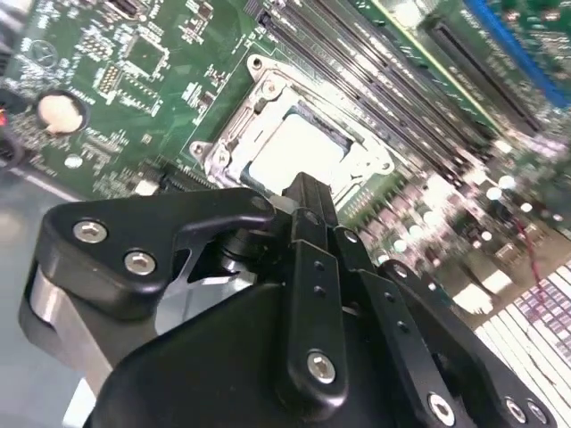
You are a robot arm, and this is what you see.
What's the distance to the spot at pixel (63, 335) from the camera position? 72 millimeters.
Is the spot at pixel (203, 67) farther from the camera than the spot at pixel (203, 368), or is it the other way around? The spot at pixel (203, 67).
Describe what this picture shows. A black robotic hand with visible screws reaches over a green computer motherboard with a processor in its socket and a row of long memory slots.
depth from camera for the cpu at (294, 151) 196 millimeters.
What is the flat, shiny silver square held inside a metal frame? A computer processor (CPU)
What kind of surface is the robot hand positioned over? The hand is over a green circuit board packed with electronic components.
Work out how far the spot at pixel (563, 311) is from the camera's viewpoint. 201 millimeters.
